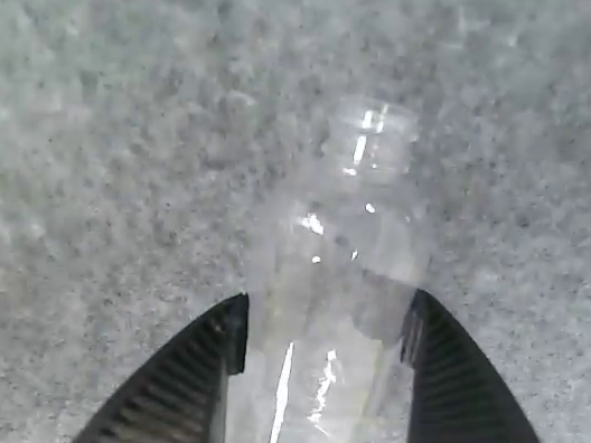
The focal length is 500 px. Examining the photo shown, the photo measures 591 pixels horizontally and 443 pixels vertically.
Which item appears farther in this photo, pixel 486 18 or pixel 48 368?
pixel 48 368

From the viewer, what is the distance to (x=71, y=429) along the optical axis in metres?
0.179

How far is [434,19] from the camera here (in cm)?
12.0

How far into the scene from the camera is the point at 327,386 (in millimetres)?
157

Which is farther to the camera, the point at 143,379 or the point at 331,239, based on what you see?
the point at 331,239

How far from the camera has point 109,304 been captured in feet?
0.516

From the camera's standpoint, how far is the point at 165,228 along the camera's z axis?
5.75 inches

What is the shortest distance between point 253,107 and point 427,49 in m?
0.045

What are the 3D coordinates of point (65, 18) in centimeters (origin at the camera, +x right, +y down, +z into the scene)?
(-5.5, -4.8, 12.5)

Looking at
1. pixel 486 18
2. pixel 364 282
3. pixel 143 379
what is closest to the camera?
pixel 143 379

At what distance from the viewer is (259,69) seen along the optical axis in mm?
127

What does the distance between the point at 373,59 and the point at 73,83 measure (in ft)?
0.247

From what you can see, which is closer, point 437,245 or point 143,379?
point 143,379

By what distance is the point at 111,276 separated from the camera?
15.3 cm

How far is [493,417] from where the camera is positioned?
0.286ft

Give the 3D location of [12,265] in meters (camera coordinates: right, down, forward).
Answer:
(-0.082, 0.013, 0.154)

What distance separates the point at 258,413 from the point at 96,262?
6.9cm

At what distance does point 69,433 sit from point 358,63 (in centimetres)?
15.6

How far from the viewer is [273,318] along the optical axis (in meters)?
0.148

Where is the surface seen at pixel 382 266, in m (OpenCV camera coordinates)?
(0.024, 0.013, 0.139)

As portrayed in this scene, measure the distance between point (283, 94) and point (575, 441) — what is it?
15.3 centimetres

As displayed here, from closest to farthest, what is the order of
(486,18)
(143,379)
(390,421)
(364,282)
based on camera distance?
(143,379), (486,18), (364,282), (390,421)

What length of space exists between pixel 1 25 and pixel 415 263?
0.398 feet
